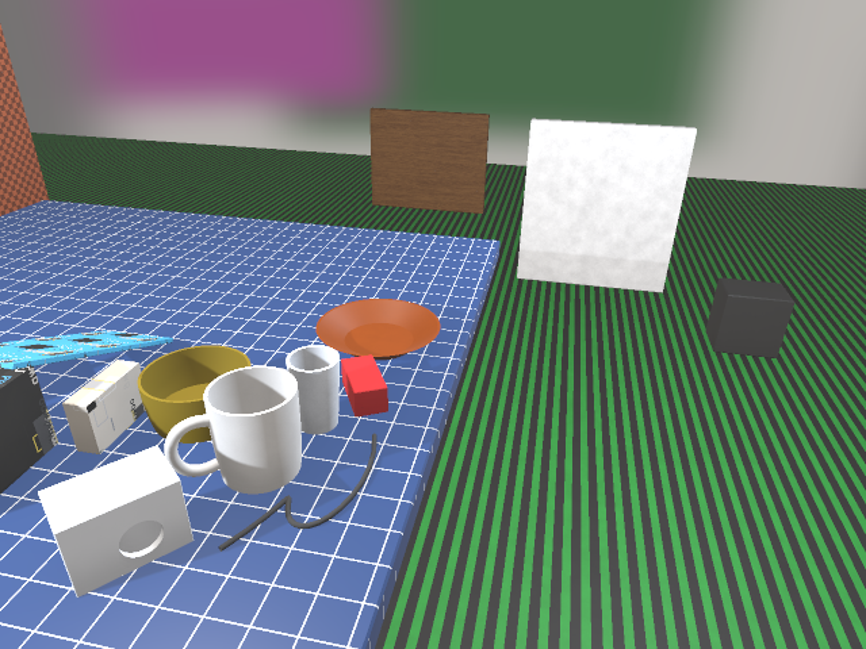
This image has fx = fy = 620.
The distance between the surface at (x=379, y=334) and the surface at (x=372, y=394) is 0.162 meters.
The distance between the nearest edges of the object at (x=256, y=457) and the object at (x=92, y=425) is 0.100 meters.
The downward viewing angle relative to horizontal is 28°.
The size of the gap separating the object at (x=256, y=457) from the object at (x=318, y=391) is 0.015 meters.
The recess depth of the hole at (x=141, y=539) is 0.005 meters.
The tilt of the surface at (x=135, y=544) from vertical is 1°.
